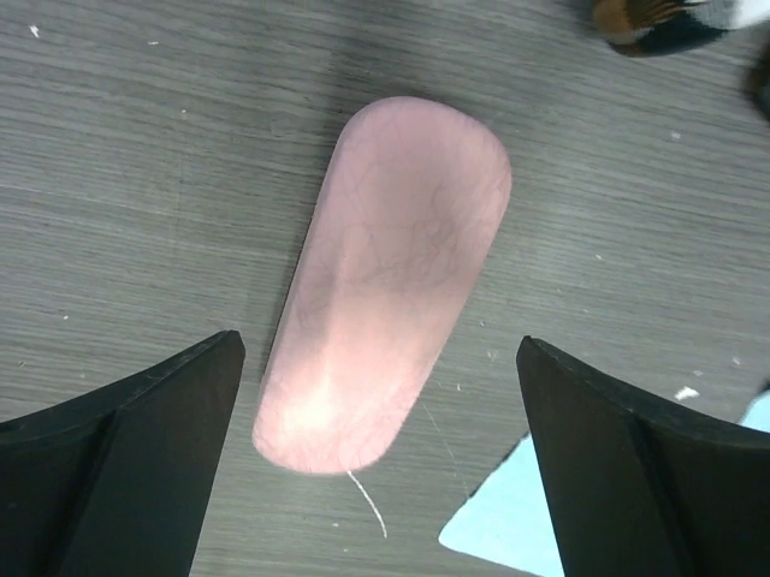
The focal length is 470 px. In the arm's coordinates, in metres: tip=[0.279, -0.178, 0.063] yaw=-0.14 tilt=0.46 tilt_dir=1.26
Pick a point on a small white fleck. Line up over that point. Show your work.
Small white fleck: pixel (686, 393)
Going straight down, the gripper lands at: (375, 323)
Gap right in the picture ≈ 0.160 m
Gap up in the picture ≈ -0.065 m
Picture right, in the arm's axes = (cos(yaw), sin(yaw)) = (cos(-0.14), sin(-0.14)) = (0.990, -0.140)
Picture up, in the arm's axes = (-sin(yaw), cos(yaw)) = (0.140, 0.990)
Move = gap right × picture right + gap up × picture up = 0.160 × (0.990, -0.140) + (-0.065) × (0.140, 0.990) = (0.149, -0.087) m
Target = tip + move = (0.279, -0.178) + (0.149, -0.087) = (0.428, -0.265) m
Length of the move = √(0.149² + (-0.087)²) = 0.173 m
Lined up before the move (within 0.02 m)? 0.173 ≥ 0.02, so no
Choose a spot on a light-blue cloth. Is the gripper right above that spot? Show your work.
Light-blue cloth: pixel (503, 528)
Going straight down, the gripper lands at: (375, 323)
Gap right in the picture ≈ 0.078 m
Gap up in the picture ≈ -0.162 m
Picture right, in the arm's axes = (cos(yaw), sin(yaw)) = (cos(-0.14), sin(-0.14)) = (0.990, -0.140)
Picture up, in the arm's axes = (-sin(yaw), cos(yaw)) = (0.140, 0.990)
Move = gap right × picture right + gap up × picture up = 0.078 × (0.990, -0.140) + (-0.162) × (0.140, 0.990) = (0.055, -0.171) m
Target = tip + move = (0.279, -0.178) + (0.055, -0.171) = (0.334, -0.349) m
Length of the move = √(0.055² + (-0.171)²) = 0.180 m
Lined up (within 0.02 m)? 0.180 ≥ 0.02, so no
